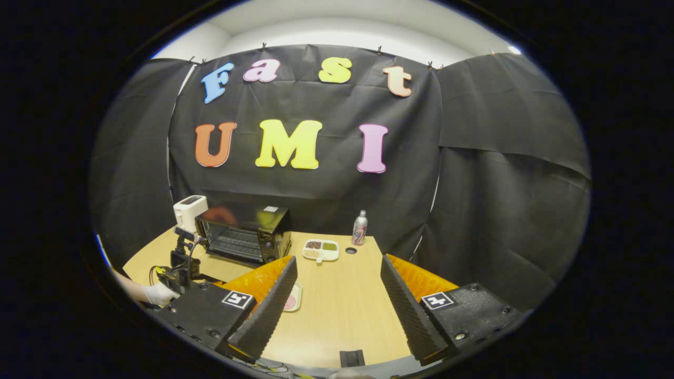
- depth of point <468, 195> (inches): 24
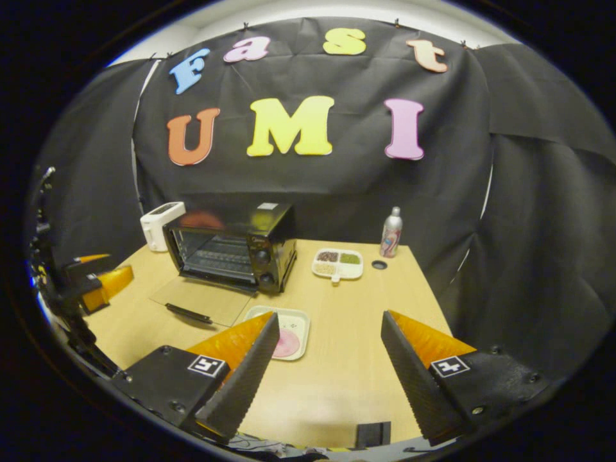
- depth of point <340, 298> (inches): 20
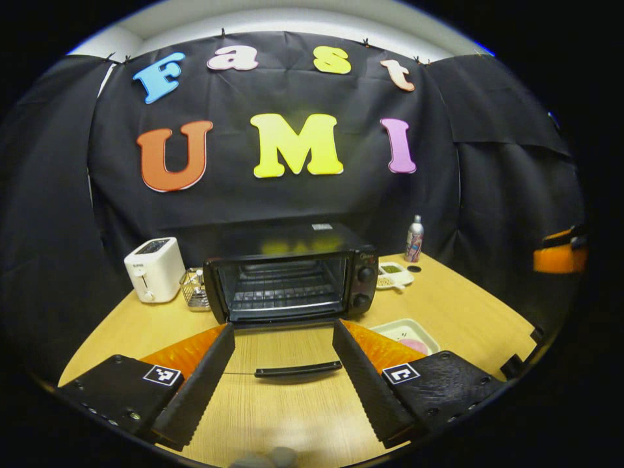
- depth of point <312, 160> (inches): 28
